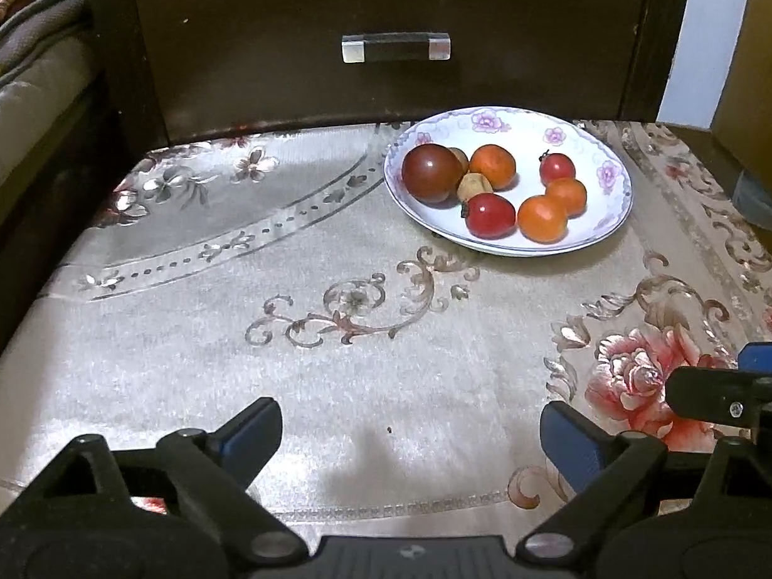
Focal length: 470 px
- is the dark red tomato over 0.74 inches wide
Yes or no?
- yes
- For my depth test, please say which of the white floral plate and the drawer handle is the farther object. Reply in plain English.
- I'd go with the drawer handle.
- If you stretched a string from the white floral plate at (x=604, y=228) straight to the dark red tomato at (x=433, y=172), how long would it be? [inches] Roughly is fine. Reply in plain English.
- Roughly 5 inches in a straight line.
